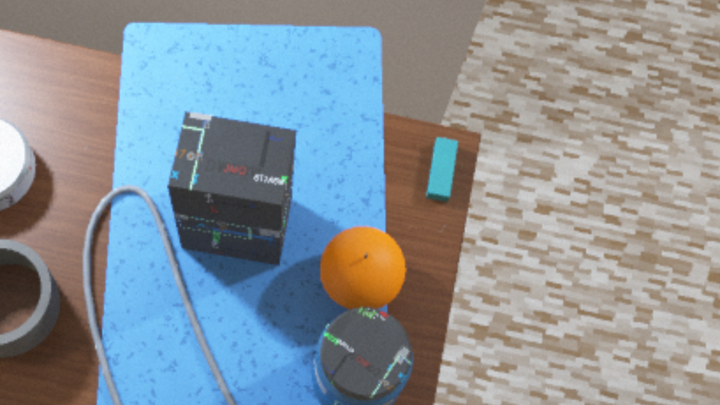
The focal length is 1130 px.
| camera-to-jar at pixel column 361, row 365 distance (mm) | 891 |
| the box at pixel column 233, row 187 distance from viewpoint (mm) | 876 |
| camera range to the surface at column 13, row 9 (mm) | 1830 |
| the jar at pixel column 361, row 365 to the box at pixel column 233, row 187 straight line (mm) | 171 |
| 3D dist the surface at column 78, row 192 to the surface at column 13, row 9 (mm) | 905 |
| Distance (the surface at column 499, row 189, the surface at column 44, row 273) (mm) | 1220 |
